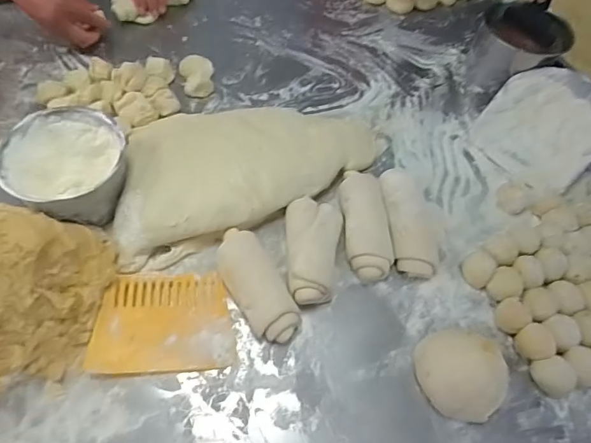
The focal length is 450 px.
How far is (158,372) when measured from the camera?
524 mm

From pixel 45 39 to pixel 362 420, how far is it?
0.834m

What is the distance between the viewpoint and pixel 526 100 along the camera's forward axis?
29.60 inches

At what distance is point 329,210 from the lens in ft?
2.097

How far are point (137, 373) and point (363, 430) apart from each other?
0.268m

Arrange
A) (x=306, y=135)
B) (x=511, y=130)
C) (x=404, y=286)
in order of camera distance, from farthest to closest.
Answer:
1. (x=511, y=130)
2. (x=306, y=135)
3. (x=404, y=286)

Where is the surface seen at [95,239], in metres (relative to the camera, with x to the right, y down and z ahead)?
(-0.247, 0.022, 0.553)

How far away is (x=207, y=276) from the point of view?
58.1 cm

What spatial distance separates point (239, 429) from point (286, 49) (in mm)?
665

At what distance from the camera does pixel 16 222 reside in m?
0.498

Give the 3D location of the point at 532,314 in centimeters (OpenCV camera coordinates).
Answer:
(30.3, 11.9, 57.3)

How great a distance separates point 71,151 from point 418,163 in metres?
0.517

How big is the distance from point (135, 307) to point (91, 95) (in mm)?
376

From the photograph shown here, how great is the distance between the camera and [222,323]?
55.5 cm

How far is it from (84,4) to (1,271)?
543 millimetres

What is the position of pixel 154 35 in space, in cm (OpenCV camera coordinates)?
(-27.3, -35.9, 86.8)

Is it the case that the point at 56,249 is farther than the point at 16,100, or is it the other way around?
the point at 16,100

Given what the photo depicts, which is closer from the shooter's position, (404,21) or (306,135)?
(306,135)

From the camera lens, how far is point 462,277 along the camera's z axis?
24.22 inches

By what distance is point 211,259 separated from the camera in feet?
1.968

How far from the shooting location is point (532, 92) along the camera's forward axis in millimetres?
750

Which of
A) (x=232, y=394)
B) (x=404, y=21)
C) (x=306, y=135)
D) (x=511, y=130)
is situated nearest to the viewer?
(x=232, y=394)

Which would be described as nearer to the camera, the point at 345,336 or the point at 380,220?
the point at 345,336
